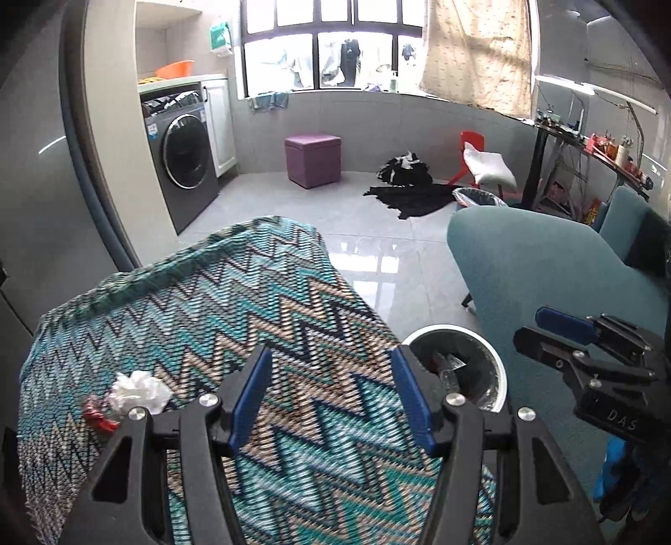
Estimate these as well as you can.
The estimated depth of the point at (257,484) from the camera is 15.7 centimeters.
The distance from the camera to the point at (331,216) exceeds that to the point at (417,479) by 127.7 centimeters.
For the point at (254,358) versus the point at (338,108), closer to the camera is the point at (254,358).
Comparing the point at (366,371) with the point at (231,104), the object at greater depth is the point at (231,104).
